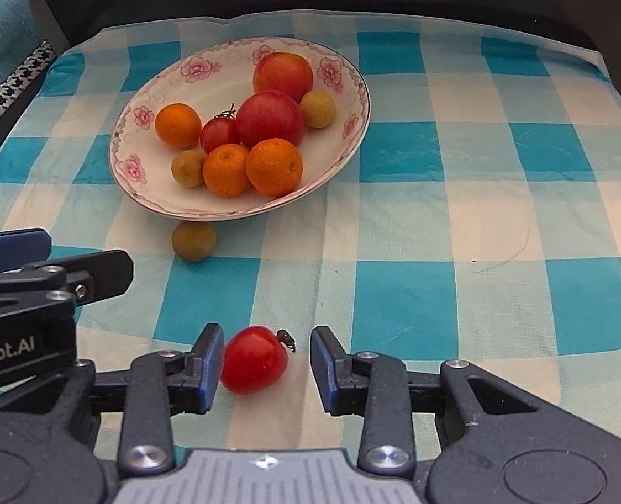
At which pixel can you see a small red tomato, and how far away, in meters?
(254,359), 0.185 meters

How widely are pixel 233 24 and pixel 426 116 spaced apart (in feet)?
0.62

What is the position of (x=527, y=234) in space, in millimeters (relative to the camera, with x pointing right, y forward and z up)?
(132, 225, 10)

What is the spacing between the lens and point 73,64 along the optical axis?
35.5 centimetres

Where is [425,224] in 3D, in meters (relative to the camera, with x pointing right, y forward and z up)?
(0.069, 0.240, 0.016)

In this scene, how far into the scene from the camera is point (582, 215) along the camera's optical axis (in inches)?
8.77

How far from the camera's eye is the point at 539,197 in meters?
0.23

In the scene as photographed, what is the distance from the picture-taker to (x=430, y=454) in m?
0.16

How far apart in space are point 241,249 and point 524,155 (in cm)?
20.2

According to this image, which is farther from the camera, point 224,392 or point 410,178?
point 410,178

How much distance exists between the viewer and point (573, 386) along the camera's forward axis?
17.6 cm

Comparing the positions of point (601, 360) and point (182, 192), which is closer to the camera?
point (601, 360)

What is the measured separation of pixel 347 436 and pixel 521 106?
0.27 meters

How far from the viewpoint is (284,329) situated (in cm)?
21.9

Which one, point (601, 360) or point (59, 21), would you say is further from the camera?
point (59, 21)

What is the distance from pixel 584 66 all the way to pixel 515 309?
0.846 feet

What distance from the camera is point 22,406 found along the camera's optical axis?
7.0cm

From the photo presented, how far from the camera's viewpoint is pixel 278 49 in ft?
1.01
